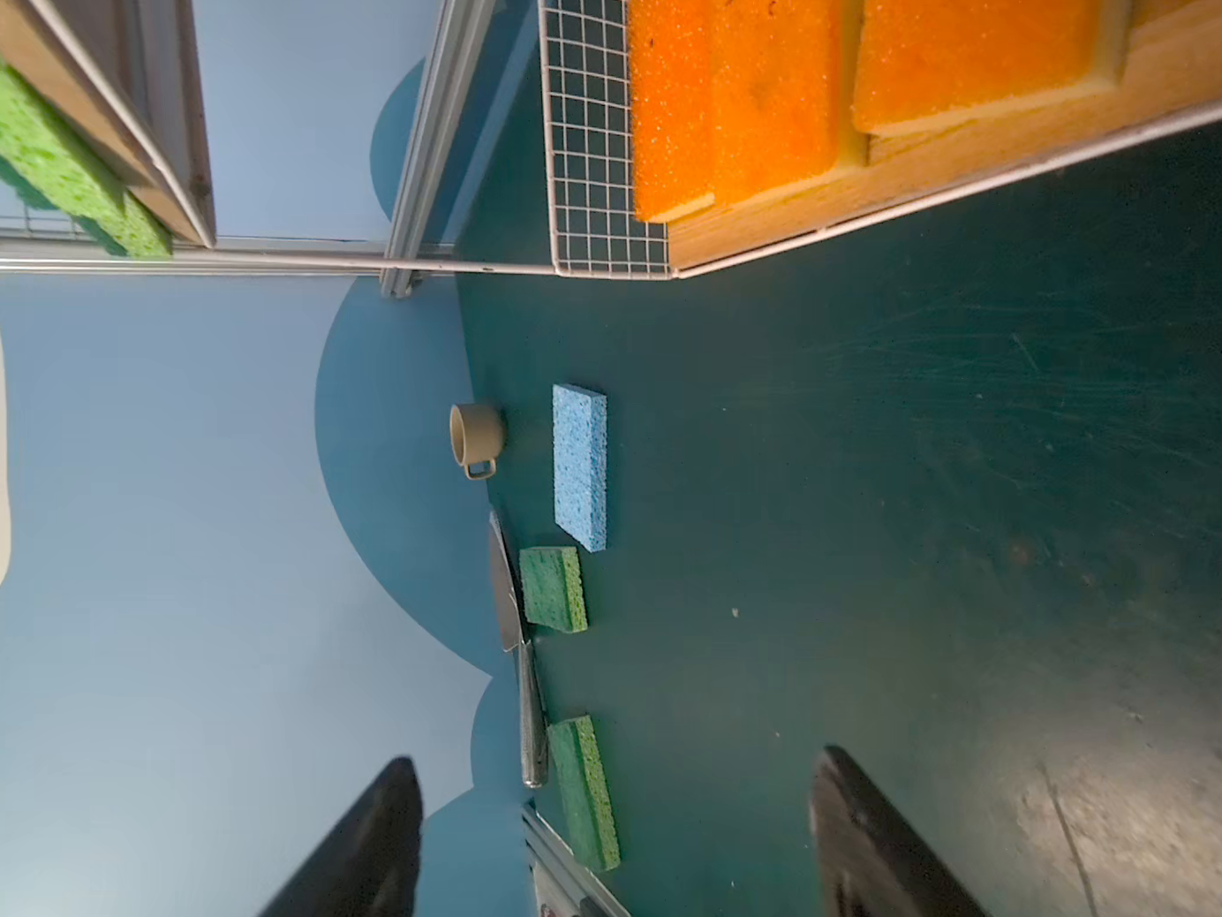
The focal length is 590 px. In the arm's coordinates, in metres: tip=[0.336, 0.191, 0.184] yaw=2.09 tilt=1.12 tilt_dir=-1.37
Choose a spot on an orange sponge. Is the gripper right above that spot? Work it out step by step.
Orange sponge: pixel (990, 36)
Going straight down, the gripper lands at: (1142, 591)
Gap right in the picture ≈ -0.040 m
Gap up in the picture ≈ 0.146 m
Picture right, in the arm's axes = (cos(yaw), sin(yaw)) = (cos(2.09), sin(2.09)) = (-0.496, 0.868)
Picture up, in the arm's axes = (-sin(yaw), cos(yaw)) = (-0.868, -0.496)
Move = gap right × picture right + gap up × picture up = -0.040 × (-0.496, 0.868) + 0.146 × (-0.868, -0.496) = (-0.107, -0.107) m
Target = tip + move = (0.336, 0.191) + (-0.107, -0.107) = (0.229, 0.084) m
Distance to move = √((-0.107)² + (-0.107)²) = 0.151 m
Lined up (within 0.02 m)? 0.151 ≥ 0.02, so no
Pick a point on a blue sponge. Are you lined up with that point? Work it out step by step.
Blue sponge: pixel (577, 408)
Going straight down, the gripper lands at: (1142, 591)
Gap right in the picture ≈ -0.358 m
Gap up in the picture ≈ 0.017 m
Picture right, in the arm's axes = (cos(yaw), sin(yaw)) = (cos(2.09), sin(2.09)) = (-0.496, 0.868)
Picture up, in the arm's axes = (-sin(yaw), cos(yaw)) = (-0.868, -0.496)
Move = gap right × picture right + gap up × picture up = -0.358 × (-0.496, 0.868) + 0.017 × (-0.868, -0.496) = (0.163, -0.319) m
Target = tip + move = (0.336, 0.191) + (0.163, -0.319) = (0.499, -0.128) m
Distance to move = √(0.163² + (-0.319)²) = 0.358 m
Lined up (within 0.02 m)? 0.358 ≥ 0.02, so no
